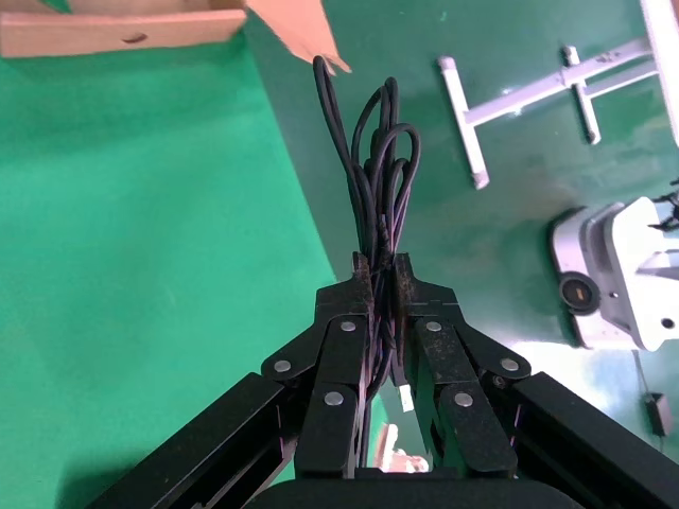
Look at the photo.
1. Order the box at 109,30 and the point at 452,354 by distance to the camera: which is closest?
point at 452,354
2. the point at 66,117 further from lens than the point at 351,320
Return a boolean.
true
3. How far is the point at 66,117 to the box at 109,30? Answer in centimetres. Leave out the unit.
6.9
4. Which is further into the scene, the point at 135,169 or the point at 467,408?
point at 135,169
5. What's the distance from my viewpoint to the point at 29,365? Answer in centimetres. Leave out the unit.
30.9
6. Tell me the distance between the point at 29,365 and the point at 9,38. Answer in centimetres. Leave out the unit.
21.2
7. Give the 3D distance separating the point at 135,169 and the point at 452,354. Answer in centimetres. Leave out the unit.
32.7
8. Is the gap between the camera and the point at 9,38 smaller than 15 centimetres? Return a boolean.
false
